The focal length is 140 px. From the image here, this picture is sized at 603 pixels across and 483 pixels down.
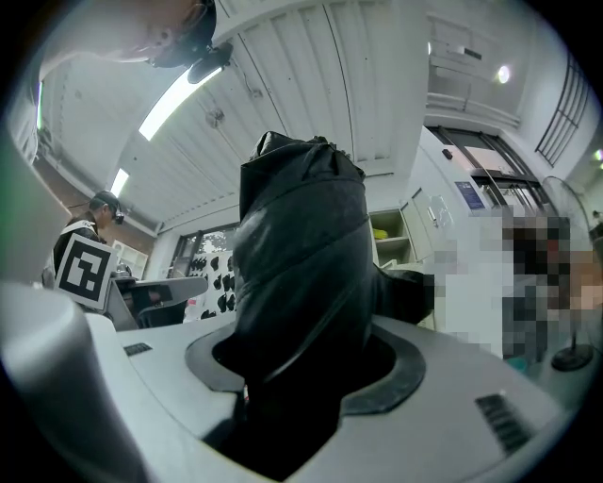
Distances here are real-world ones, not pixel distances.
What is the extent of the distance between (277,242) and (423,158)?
8.677 feet

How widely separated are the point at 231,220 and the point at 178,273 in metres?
1.842

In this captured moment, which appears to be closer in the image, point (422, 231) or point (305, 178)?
point (305, 178)

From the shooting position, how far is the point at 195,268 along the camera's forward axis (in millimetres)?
2626

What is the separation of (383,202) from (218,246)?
9.807ft

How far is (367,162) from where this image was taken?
1.693 metres

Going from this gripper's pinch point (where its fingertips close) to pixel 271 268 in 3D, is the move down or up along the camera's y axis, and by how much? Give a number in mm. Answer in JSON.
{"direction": "up", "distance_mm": 39}

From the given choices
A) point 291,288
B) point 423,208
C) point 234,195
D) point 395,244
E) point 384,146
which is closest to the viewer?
point 291,288

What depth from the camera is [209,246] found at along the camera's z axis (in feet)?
9.106

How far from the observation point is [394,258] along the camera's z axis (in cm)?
108.4

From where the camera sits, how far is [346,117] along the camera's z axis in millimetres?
1243

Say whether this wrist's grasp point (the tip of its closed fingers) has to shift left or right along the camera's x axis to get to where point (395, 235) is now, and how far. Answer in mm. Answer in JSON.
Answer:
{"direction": "right", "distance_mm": 799}

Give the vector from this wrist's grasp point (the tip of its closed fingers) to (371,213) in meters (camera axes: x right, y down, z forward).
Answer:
(0.533, -0.257, 0.899)

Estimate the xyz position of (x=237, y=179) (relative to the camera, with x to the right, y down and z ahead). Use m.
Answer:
(-1.060, -0.997, 2.108)

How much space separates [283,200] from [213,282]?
2.839 metres

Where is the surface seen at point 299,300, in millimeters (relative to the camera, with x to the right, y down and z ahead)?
(-2, 28, 64)

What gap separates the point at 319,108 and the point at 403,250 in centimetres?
161.7

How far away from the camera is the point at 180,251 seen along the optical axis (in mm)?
3130

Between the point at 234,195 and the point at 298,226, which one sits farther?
the point at 234,195

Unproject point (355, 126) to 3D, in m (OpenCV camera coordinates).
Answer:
(0.615, -1.313, 1.326)

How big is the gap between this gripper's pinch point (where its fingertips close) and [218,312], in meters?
2.569

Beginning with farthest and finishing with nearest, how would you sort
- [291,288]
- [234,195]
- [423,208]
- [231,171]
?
[234,195] > [231,171] > [423,208] > [291,288]

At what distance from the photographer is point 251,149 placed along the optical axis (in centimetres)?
164.0

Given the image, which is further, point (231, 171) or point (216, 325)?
point (231, 171)

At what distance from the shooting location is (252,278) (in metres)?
0.069

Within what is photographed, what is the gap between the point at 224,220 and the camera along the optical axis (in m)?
2.719

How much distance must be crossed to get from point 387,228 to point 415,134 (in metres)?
1.130
